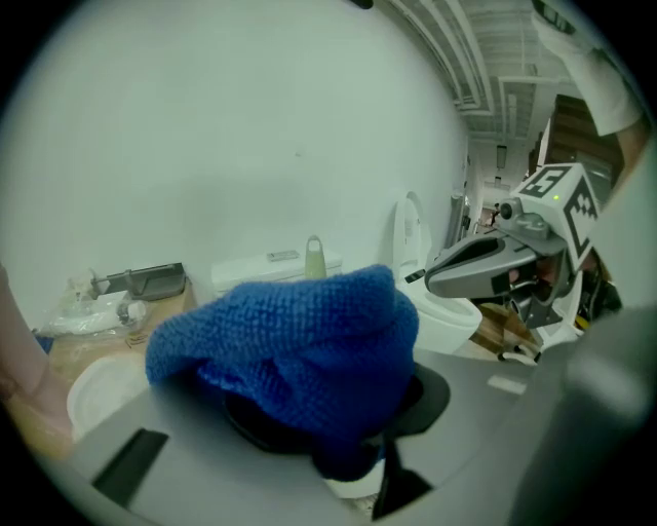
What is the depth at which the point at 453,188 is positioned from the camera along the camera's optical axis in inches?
65.18

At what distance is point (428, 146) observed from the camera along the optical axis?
1.01 metres

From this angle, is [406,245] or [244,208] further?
[406,245]

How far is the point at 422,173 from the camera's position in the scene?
104.8 centimetres

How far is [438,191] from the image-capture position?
1349 millimetres

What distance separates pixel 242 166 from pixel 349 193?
1.526 feet

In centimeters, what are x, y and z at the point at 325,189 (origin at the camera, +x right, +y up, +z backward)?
(-2.1, 30.7, -61.4)

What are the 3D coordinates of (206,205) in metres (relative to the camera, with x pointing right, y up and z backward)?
(-0.384, 0.176, -0.389)

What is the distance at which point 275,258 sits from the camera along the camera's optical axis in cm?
40.2

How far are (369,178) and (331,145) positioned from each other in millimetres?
270

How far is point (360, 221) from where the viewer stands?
0.79m

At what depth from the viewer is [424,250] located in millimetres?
1068

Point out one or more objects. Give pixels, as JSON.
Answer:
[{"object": "cloth", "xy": [298, 344]}]

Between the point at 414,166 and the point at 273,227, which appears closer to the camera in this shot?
the point at 273,227

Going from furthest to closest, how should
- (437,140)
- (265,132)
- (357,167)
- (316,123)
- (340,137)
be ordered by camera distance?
1. (437,140)
2. (357,167)
3. (340,137)
4. (316,123)
5. (265,132)

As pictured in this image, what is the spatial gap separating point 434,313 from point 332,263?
661 millimetres

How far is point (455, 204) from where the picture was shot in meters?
1.78

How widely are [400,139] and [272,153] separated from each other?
0.84 meters
